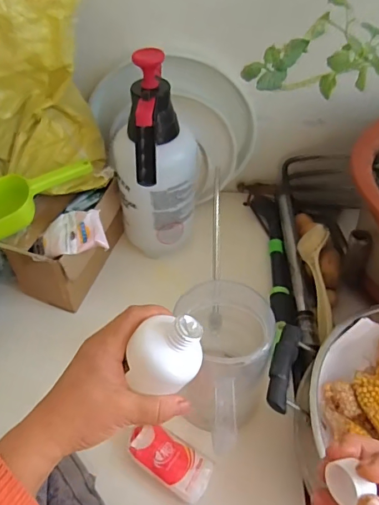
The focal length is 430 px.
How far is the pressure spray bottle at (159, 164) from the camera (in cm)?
63.8
